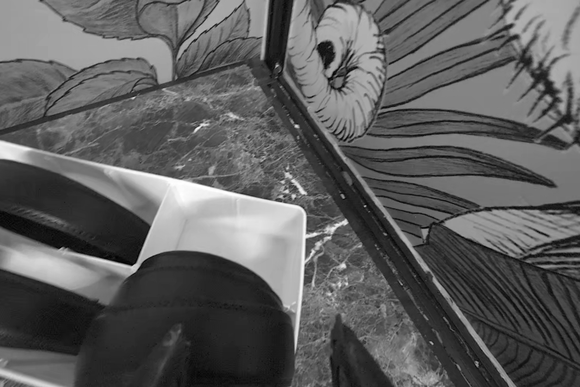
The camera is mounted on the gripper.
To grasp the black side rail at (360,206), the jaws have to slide right.
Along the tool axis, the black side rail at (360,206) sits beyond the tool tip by 24.3 centimeters.
